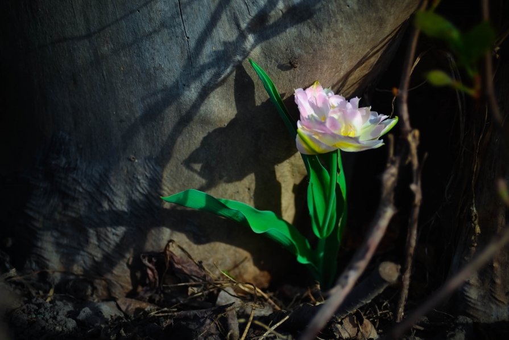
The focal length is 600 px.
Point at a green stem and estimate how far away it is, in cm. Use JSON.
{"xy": [331, 189], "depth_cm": 59.0}
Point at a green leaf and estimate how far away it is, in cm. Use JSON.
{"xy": [251, 221], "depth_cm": 61.2}
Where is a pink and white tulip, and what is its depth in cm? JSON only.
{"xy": [336, 123], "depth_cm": 52.7}
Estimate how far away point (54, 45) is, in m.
0.596
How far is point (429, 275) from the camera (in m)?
0.674
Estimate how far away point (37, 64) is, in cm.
61.5
